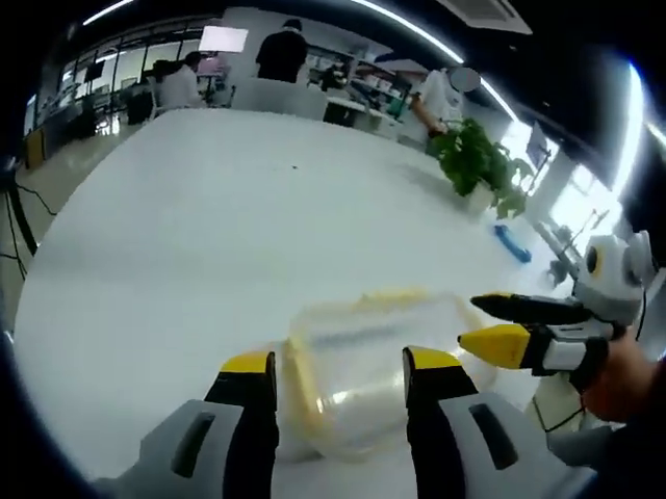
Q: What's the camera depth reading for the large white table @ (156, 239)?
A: 20.3 centimeters
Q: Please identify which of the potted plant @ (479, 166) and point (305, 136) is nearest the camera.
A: the potted plant @ (479, 166)
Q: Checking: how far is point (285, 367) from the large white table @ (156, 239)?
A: 21.5 centimeters
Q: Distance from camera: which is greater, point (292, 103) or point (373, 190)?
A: point (292, 103)
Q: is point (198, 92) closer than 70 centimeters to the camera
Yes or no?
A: no
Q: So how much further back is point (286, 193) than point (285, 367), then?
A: 19.1 centimeters
